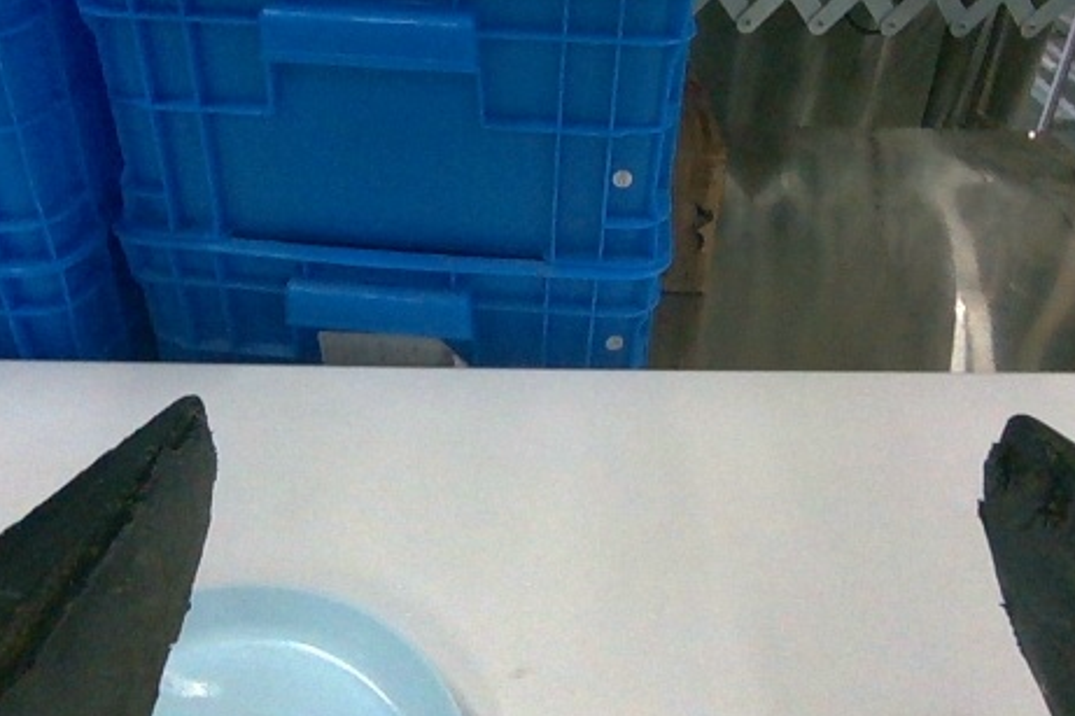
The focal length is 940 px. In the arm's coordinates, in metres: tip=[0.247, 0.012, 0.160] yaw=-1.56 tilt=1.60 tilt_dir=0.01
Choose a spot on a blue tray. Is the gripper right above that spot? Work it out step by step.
Blue tray: at (299, 691)
Where the gripper would land: below the image
Offset right in the image ≈ -0.088 m
Offset up in the image ≈ 0.141 m
Image right, in the arm's axes = (cos(yaw), sin(yaw)) = (cos(-1.56), sin(-1.56)) = (0.011, -1.000)
Image up, in the arm's axes = (-sin(yaw), cos(yaw)) = (1.000, 0.011)
Move = offset right · image right + offset up · image up = -0.088 · (0.011, -1.000) + 0.141 · (1.000, 0.011) = (0.140, 0.090) m
Target = tip + move = (0.247, 0.012) + (0.140, 0.090) = (0.387, 0.102) m
Distance to move = √(0.140² + 0.090²) = 0.166 m
Lined up (within 0.02 m)? 0.166 ≥ 0.02, so no
